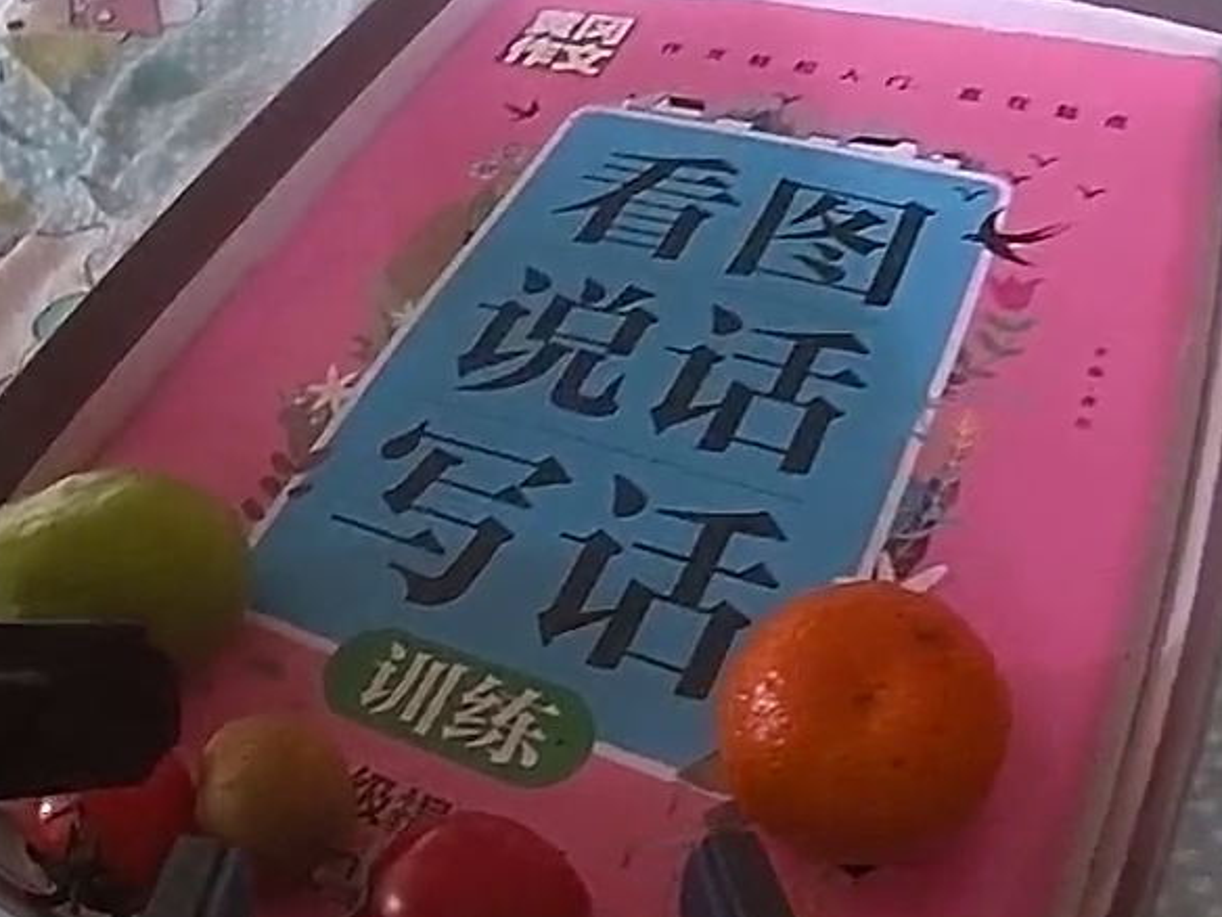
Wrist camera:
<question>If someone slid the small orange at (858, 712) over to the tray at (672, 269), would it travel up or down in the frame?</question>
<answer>up</answer>
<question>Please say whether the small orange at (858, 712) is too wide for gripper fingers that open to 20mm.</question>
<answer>yes</answer>
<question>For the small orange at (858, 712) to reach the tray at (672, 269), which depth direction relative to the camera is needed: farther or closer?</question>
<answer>farther</answer>
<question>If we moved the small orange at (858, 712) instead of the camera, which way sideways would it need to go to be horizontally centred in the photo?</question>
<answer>left</answer>
